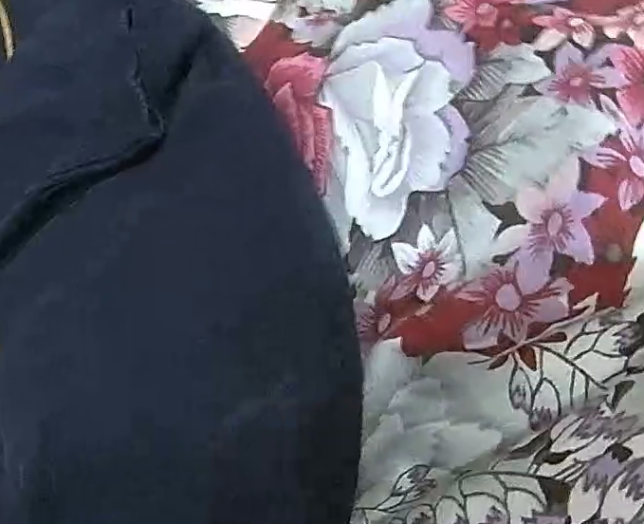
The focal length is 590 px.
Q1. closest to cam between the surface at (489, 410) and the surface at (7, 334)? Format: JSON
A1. {"estimate": "surface at (489, 410)"}

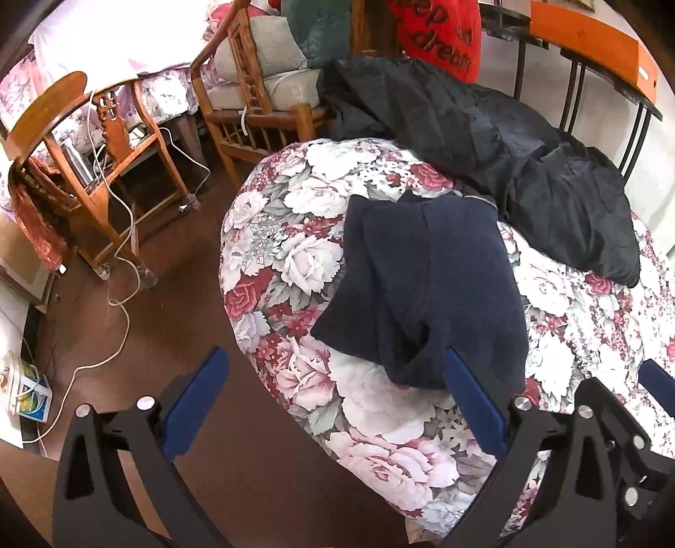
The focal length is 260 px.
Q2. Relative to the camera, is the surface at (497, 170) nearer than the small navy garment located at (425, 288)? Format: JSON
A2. {"estimate": false}

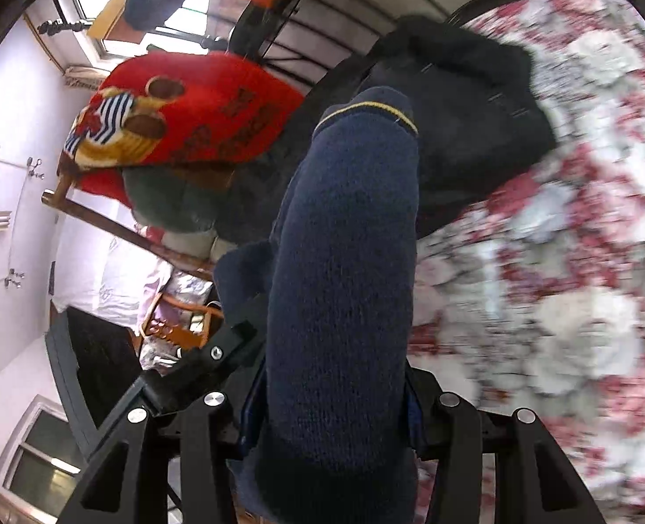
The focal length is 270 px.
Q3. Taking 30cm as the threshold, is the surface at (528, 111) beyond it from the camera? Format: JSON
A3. {"estimate": false}

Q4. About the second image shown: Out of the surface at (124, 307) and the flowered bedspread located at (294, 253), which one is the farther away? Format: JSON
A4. {"estimate": "surface at (124, 307)"}

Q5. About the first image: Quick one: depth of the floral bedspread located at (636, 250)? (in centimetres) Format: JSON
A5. {"estimate_cm": 9}

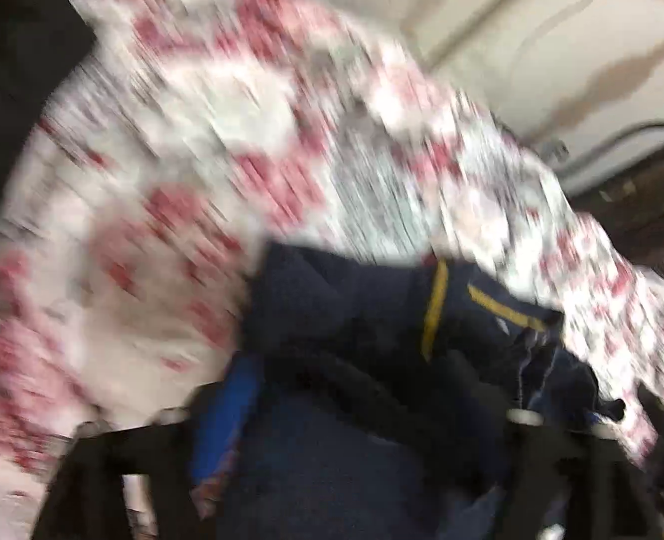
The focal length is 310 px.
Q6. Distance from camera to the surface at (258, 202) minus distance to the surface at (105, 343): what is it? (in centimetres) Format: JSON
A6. {"estimate_cm": 4}

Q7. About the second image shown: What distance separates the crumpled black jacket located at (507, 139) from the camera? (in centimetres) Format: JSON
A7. {"estimate_cm": 26}

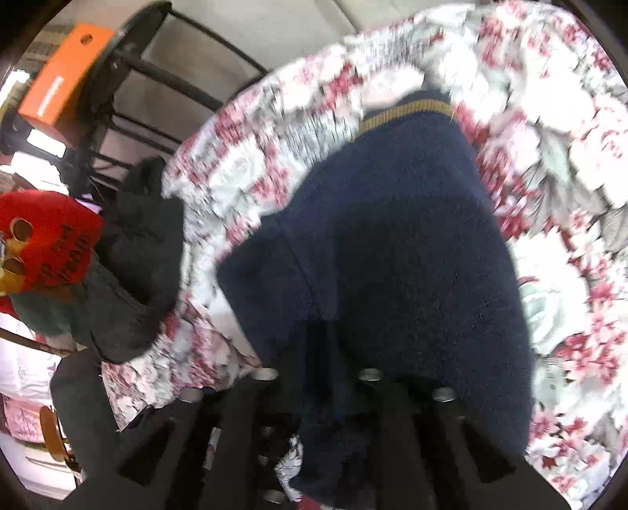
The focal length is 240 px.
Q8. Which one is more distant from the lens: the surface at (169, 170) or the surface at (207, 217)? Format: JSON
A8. {"estimate": "surface at (169, 170)"}

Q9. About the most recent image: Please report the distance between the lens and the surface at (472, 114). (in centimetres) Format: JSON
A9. {"estimate_cm": 11}

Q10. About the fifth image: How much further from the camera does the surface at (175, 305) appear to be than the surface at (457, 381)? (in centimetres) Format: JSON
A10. {"estimate_cm": 19}

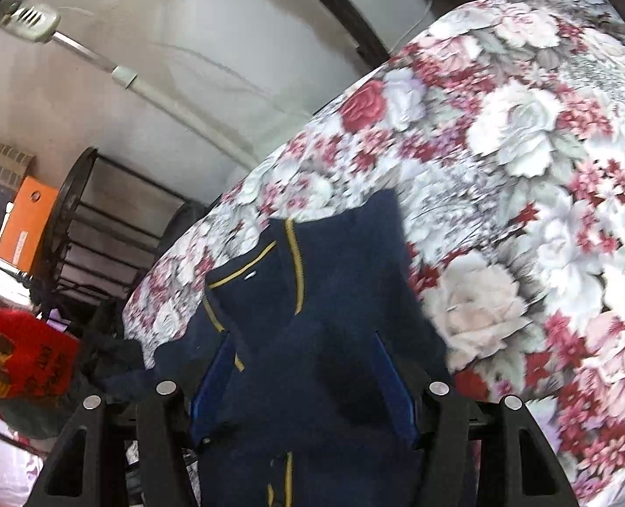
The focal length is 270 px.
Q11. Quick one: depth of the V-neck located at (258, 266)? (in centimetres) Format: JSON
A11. {"estimate_cm": 28}

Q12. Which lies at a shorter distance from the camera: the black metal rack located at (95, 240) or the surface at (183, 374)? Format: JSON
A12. {"estimate": "surface at (183, 374)"}

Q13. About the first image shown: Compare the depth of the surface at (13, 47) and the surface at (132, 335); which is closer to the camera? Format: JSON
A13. {"estimate": "surface at (132, 335)"}

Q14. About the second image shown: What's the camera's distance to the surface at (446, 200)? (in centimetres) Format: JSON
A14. {"estimate_cm": 25}

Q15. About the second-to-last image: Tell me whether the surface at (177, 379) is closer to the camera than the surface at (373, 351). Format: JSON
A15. {"estimate": false}

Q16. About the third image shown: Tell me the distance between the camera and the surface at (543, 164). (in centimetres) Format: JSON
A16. {"estimate_cm": 16}

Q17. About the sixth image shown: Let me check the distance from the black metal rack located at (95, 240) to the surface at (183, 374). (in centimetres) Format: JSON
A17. {"estimate_cm": 113}

